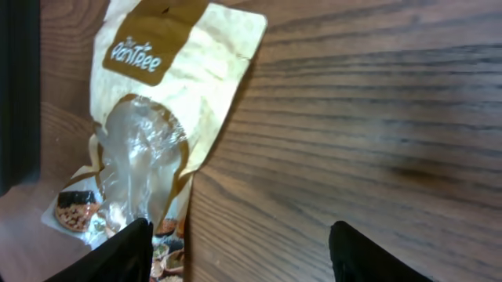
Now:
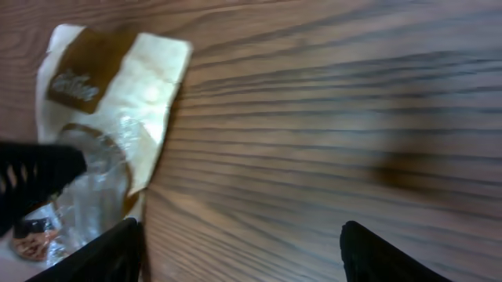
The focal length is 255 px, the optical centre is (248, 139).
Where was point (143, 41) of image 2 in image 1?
[214, 11]
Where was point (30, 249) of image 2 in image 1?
[72, 220]
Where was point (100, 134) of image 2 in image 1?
[161, 108]
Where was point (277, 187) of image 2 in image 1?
[357, 183]
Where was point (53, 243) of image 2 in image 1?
[95, 216]
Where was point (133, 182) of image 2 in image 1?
[188, 162]
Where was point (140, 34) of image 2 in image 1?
[210, 4]
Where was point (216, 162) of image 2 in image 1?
[284, 149]
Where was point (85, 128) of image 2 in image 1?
[145, 100]
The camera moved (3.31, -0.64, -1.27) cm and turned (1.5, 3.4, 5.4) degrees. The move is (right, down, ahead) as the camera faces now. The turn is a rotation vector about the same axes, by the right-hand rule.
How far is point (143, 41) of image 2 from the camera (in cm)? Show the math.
Match in image 1: (214, 11)
Lens distortion: small
Corrected for the turn = (214, 11) rotated by (-1.5, -3.4, -5.4) degrees = (187, 22)
Shift in x = 187 − 143 = 44 px
Pixels from centre = 187 − 248 = -61 px
Depth = (focal length × move right − pixels from centre × move ahead) / shift = (255 × 3.31 − (-61) × (-1.27)) / 44 = (844.05 − 77.47) / 44 = 766.58 / 44 = 17.4 cm
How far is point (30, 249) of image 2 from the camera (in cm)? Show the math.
Match in image 1: (72, 220)
Lens distortion: small
Corrected for the turn = (72, 220) rotated by (-1.5, -3.4, -5.4) degrees = (56, 249)
Shift in x = 56 − 30 = 26 px
Pixels from centre = 56 − 248 = -192 px
Depth = (focal length × move right − pixels from centre × move ahead) / shift = (255 × 3.31 − (-192) × (-1.27)) / 26 = (844.05 − 243.84) / 26 = 600.21 / 26 = 23.1 cm
